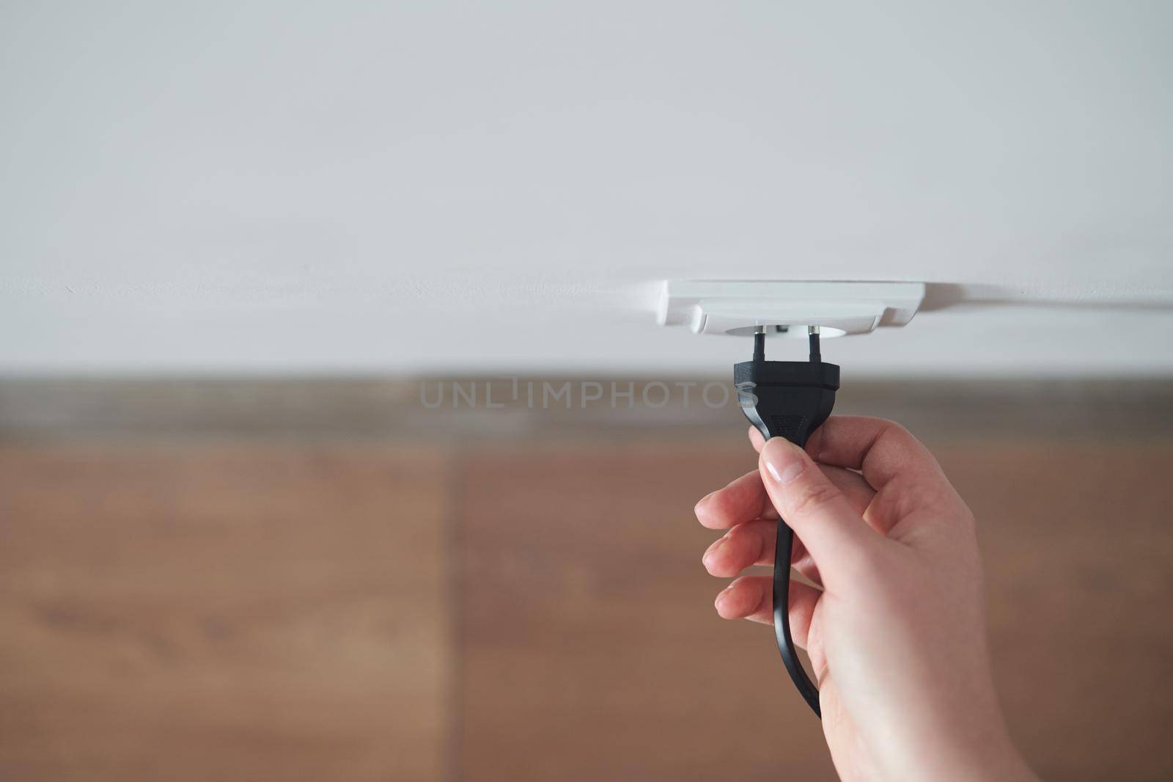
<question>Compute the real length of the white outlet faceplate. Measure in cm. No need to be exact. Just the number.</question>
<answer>8</answer>
